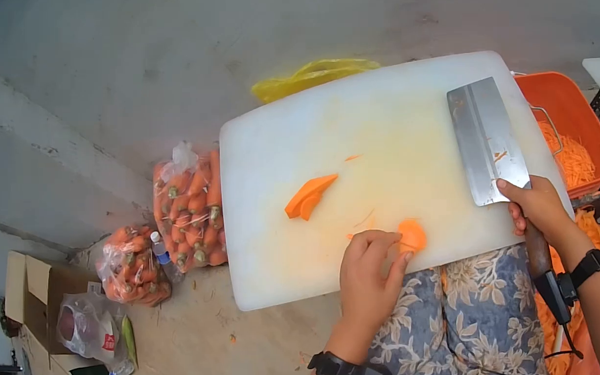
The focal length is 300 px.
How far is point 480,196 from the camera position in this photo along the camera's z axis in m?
0.369

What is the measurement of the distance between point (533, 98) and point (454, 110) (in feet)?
1.188

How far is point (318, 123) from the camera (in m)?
0.506

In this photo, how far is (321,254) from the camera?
0.431 m

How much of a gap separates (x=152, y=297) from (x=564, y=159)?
1303 mm

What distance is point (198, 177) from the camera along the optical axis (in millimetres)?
819

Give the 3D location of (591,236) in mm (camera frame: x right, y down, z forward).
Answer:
(627, 76, 422)

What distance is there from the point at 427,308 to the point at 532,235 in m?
0.182

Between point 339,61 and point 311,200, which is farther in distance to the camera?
point 339,61

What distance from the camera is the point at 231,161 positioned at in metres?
0.545

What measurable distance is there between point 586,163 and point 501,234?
430 mm

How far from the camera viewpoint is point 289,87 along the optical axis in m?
0.741

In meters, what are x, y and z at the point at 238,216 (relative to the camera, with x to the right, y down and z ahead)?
(-0.105, 0.046, 0.504)

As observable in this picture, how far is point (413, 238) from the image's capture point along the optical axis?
1.242 ft

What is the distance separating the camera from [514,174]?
339 mm

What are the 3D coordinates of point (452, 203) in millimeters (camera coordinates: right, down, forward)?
(216, 18, 390)

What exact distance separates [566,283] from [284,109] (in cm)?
51.2

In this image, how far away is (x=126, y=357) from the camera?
95.8 cm

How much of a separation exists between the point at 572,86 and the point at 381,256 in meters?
0.638
